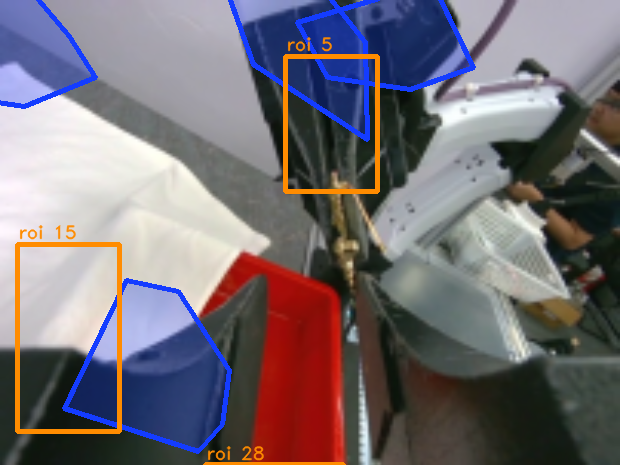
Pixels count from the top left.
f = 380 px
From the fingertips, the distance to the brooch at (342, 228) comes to 2.4 centimetres.
